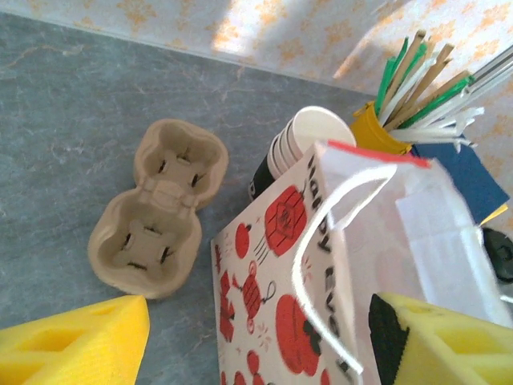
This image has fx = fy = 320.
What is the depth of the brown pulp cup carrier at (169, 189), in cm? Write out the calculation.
Actual size ≈ 21.2 cm
Edge pixels: (124, 290), (197, 127)
Apparent size = √((197 − 124)² + (290 − 127)²) = 179 px
Depth = focal length × actual size ÷ apparent size = 320 × 21.2 ÷ 179 = 37.9 cm
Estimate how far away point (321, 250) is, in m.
0.203
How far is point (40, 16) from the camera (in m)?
0.480
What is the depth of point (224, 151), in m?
0.411
